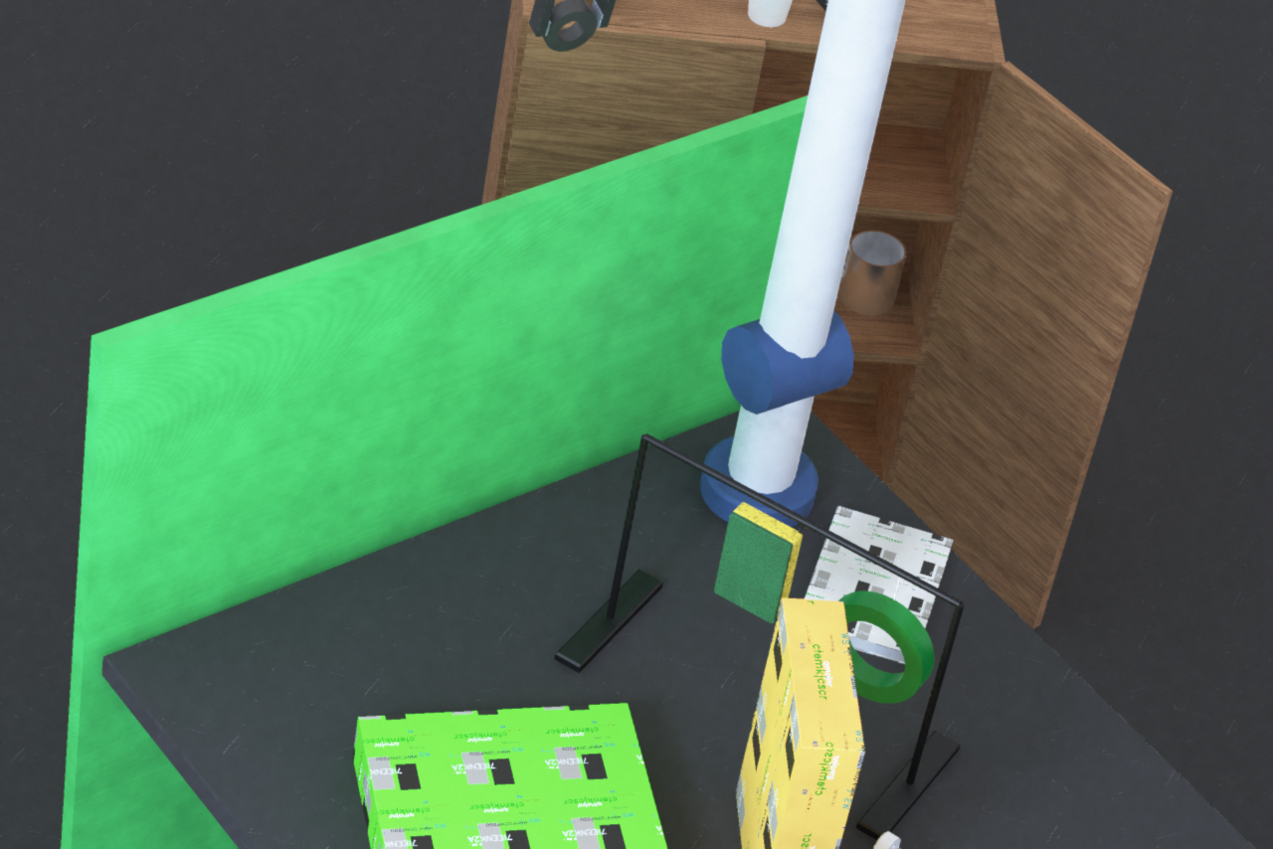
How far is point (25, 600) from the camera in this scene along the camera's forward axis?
472.3 centimetres

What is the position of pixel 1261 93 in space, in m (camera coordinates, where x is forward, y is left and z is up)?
(5.959, -1.008, 0.533)

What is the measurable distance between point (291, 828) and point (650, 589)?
1.641 feet

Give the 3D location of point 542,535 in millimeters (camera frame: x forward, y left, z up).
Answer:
(3856, 98, -116)

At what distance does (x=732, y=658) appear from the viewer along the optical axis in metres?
3.761

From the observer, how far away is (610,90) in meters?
4.601

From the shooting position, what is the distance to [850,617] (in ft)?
11.619

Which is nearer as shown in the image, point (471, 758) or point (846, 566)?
point (471, 758)

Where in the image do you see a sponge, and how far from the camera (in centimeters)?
(757,562), 357.3 centimeters

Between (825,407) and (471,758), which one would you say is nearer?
(471,758)

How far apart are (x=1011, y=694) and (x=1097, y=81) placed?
91.37 inches

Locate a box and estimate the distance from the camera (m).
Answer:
[803,734], 3.317 m

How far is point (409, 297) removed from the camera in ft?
11.852

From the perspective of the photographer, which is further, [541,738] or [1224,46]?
[1224,46]

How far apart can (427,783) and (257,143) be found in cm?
216.5

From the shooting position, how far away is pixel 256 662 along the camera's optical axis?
3661mm

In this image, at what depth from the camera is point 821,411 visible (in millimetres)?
5201

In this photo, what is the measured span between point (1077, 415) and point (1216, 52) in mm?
1486

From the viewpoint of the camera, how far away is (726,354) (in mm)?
3824
